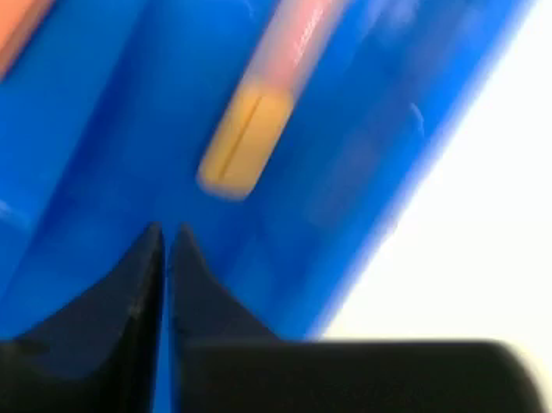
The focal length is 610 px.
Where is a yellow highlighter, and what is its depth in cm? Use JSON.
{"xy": [297, 42], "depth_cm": 22.1}
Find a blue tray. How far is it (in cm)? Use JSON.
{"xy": [454, 95], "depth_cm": 16.4}
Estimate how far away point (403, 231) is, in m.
0.27
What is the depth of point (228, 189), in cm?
23.9
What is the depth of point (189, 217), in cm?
25.8
